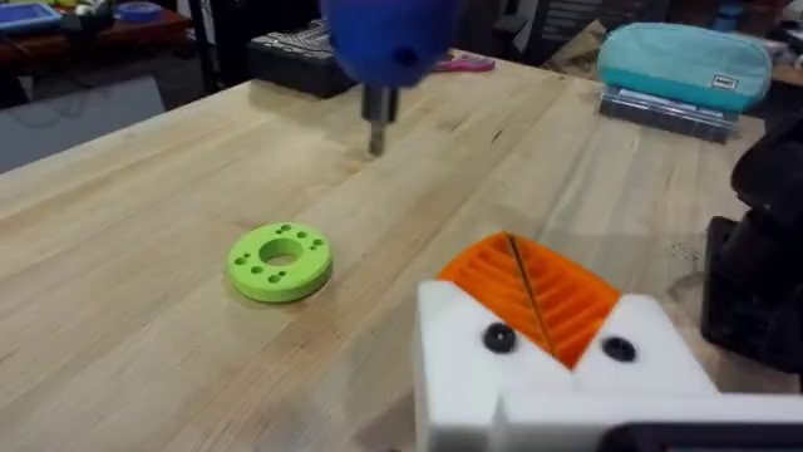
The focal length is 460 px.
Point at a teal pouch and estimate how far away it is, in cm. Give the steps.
Position in the image: (693, 64)
Opposite edges: (678, 99), (692, 26)
Apparent size = sqrt((692 - 678)^2 + (99 - 26)^2) = 74 px
True size ≈ 11.1 cm
Depth = focal length * true size / apparent size = 460 * 11.1 / 74 = 69.0 cm
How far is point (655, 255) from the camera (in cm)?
46.3
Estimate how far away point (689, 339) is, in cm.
37.9
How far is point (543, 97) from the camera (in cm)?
79.5
